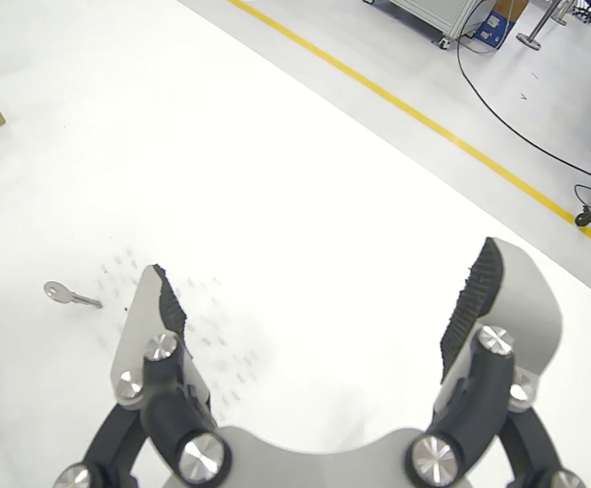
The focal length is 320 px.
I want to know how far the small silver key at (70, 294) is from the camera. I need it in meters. Looks like 0.219 meters.
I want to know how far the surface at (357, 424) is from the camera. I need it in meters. Looks like 0.221 meters.
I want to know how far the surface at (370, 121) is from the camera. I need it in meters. Looks like 1.663 meters.
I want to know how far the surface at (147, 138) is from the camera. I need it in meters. Looks like 0.326 meters.
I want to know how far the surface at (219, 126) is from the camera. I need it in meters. Looks like 0.357 meters.
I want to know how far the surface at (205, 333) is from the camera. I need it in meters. Looks like 0.232 meters.
